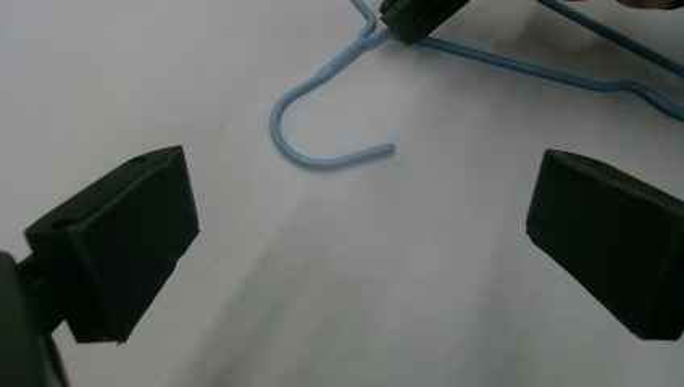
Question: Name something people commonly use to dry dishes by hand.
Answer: A tea towel

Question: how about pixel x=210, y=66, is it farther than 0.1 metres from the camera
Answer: Yep.

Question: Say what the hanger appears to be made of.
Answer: It seems to be made of bent wire with a blue coating.

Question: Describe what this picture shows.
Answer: A blue wire hanger lies on a pale surface, with a dark block touching it at the top and two dark gripper fingers at the sides.

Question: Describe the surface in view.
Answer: A plain, whitish-grey flat surface

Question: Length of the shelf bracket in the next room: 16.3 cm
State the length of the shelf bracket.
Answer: 16.3 cm

